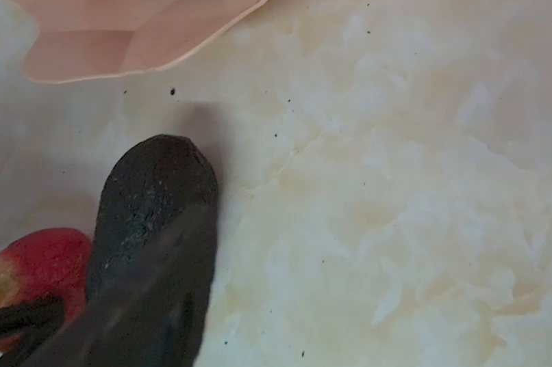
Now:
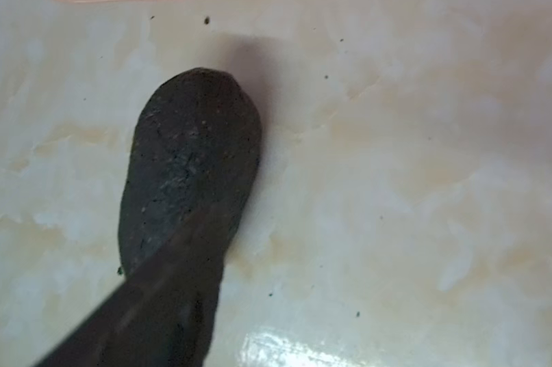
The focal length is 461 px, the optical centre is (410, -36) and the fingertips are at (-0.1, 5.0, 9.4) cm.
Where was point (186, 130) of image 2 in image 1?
[145, 190]
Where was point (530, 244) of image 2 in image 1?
[450, 273]
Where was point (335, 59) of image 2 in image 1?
[284, 118]
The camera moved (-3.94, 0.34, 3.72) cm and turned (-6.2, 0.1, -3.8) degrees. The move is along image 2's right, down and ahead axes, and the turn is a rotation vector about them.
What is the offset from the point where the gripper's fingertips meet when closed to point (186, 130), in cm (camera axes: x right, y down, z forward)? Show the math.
In image 1: (145, 190)
Lens distortion: small
With the camera's turn undone = (145, 190) rotated by (6.2, -0.1, 3.8) degrees = (143, 114)
Disparity in x = 143 - 186 = -43 px
Pixels from centre = 143 - 410 = -267 px
Depth = (focal length * move right - pixels from centre * move ahead) / disparity = (461 * (-3.94) - (-267) * 3.72) / (-43) = (-1816.34 - (-993.24)) / (-43) = -823.1 / (-43) = 19.1 cm
Right of the camera ≈ -9.3 cm
Down from the camera ≈ 6.5 cm
From the fingertips = (right, down, depth) - fingertips = (-9.3, 6.5, 19.1) - (-0.1, 5.0, 9.4) = (-9.2, 1.5, 9.7) cm
If I closed now, would that point be between the fingertips? no
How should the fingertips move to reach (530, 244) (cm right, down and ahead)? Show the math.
In image 1: (450, 273)
Lens distortion: small
With the camera's turn undone = (450, 273) rotated by (6.2, -0.1, 3.8) degrees = (429, 207)
Disparity in x = 429 - 530 = -101 px
Pixels from centre = 429 - 410 = 19 px
Depth = (focal length * move right - pixels from centre * move ahead) / disparity = (461 * (-3.94) - 19 * 3.72) / (-101) = (-1816.34 - 70.68) / (-101) = -1887.02 / (-101) = 18.7 cm
Right of the camera ≈ 4.9 cm
Down from the camera ≈ 10.6 cm
From the fingertips = (right, down, depth) - fingertips = (4.9, 10.6, 18.7) - (-0.1, 5.0, 9.4) = (5.0, 5.6, 9.3) cm
If I closed now, would that point be between the fingertips? no
